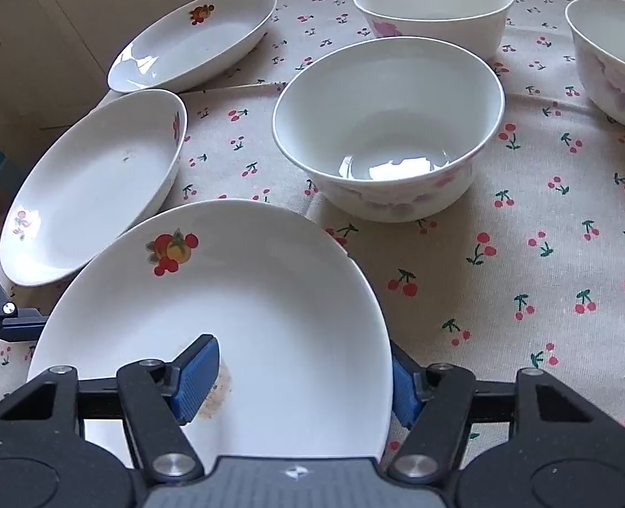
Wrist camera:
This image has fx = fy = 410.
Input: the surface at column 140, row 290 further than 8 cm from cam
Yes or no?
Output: yes
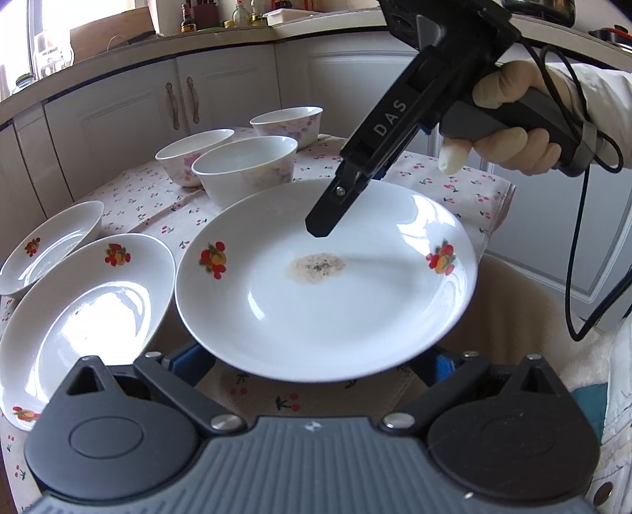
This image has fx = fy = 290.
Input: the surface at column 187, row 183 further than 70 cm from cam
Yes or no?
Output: no
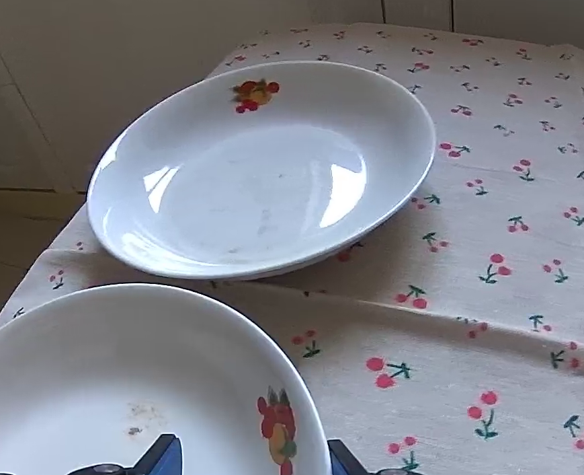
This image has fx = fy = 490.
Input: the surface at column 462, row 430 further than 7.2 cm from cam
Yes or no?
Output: yes
